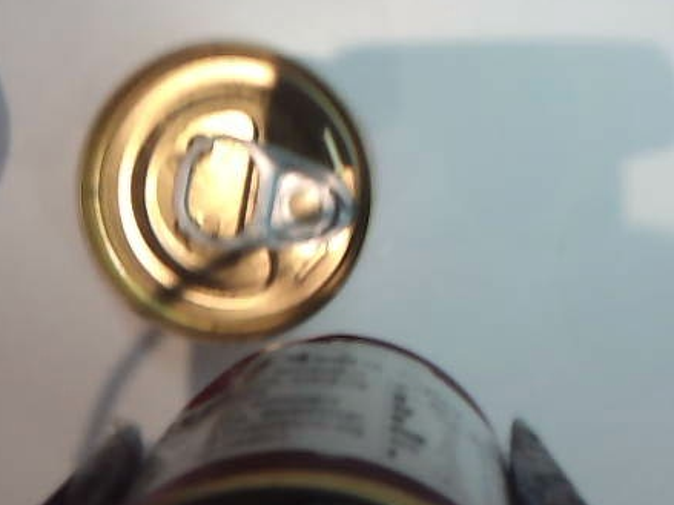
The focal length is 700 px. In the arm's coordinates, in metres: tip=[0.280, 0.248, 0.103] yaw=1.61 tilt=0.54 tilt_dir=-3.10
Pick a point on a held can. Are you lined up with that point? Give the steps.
Held can: at (320, 425)
Going straight down, the gripper lands at: (325, 433)
Offset right in the image ≈ 0.001 m
Offset up in the image ≈ 0.009 m
Image right, in the arm's axes = (cos(yaw), sin(yaw)) = (cos(1.61), sin(1.61)) = (-0.039, 0.999)
Image up, in the arm's axes = (-sin(yaw), cos(yaw)) = (-0.999, -0.039)
Move = offset right × image right + offset up × image up = 0.001 × (-0.039, 0.999) + 0.009 × (-0.999, -0.039) = (-0.009, 0.001) m
Goal = tip + move = (0.280, 0.248) + (-0.009, 0.001) = (0.271, 0.249) m
Length of the move = √((-0.009)² + 0.001²) = 0.009 m
Lined up (within 0.02 m)? 0.009 < 0.02, so yes
